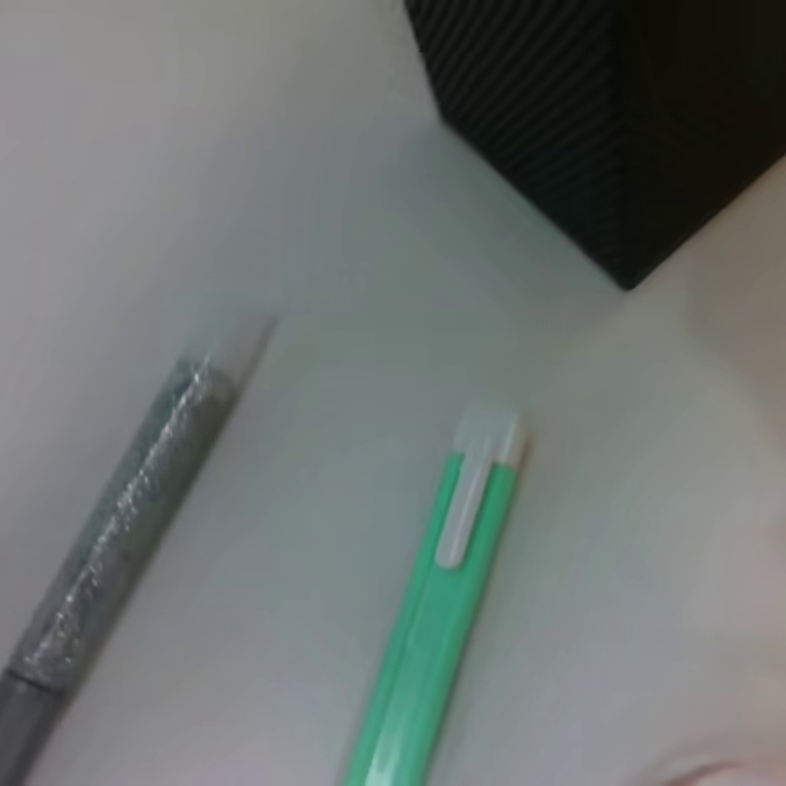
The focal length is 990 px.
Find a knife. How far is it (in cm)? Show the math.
Position in the image: (438, 608)
Edges: (404, 591), (475, 614)
Span in pixels = sqrt((475 - 404)^2 + (614 - 591)^2) = 75 px
True span: about 1.5 cm
Depth = focal length * true span / span in pixels = 990 * 1.5 / 75 = 19.8 cm
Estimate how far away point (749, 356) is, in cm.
22.7
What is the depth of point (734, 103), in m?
0.201
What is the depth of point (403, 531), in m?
0.223
